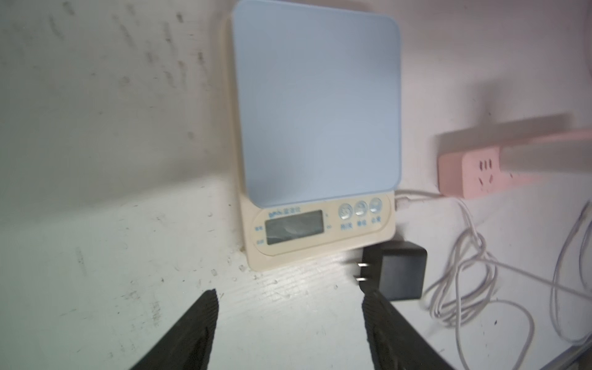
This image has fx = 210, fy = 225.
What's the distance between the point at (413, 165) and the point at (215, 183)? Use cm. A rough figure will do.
19
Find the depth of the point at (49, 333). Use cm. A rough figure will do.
14
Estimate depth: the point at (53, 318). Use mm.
142
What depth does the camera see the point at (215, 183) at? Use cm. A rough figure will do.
16
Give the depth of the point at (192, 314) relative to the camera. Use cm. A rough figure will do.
8
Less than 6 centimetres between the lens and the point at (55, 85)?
no
